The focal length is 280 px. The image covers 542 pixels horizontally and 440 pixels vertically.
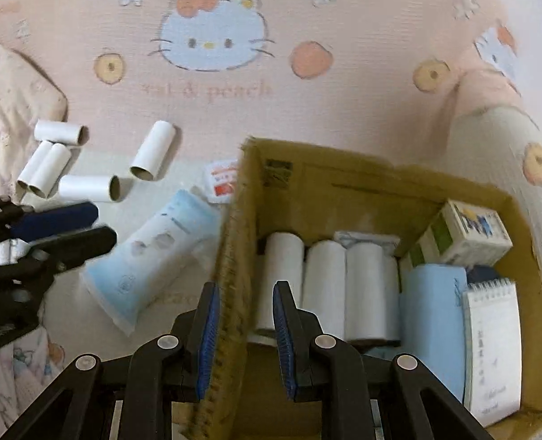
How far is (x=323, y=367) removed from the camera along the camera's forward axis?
7.2cm

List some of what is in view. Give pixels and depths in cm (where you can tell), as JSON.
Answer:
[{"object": "green-and-white carton", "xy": [463, 237], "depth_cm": 19.7}, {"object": "spiral notepad", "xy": [491, 344]}, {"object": "pink cartoon-cat bedspread", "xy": [64, 48], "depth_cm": 33.3}, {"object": "cardboard box", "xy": [377, 183], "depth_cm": 21.8}, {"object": "pale blue pack", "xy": [433, 317], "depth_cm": 19.2}]

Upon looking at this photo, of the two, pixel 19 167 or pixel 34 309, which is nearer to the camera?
pixel 34 309

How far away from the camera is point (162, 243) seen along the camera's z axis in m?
0.305

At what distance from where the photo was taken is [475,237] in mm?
195

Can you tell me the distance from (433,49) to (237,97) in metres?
0.347

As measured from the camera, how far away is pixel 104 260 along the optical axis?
291 mm

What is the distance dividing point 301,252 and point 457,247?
0.154m

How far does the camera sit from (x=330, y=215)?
0.251m

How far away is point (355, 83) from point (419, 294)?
1.104 ft

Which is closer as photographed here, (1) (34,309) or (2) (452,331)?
(1) (34,309)

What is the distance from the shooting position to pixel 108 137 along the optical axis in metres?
0.423

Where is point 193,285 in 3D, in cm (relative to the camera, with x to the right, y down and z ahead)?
(-9.4, 8.0, 32.1)

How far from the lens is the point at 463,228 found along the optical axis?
0.201 meters

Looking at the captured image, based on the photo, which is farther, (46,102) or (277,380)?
(46,102)

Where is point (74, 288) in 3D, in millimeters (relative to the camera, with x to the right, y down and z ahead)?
(-257, 93, 288)

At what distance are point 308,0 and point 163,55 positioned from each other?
0.821ft

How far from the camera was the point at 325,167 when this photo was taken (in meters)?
0.212
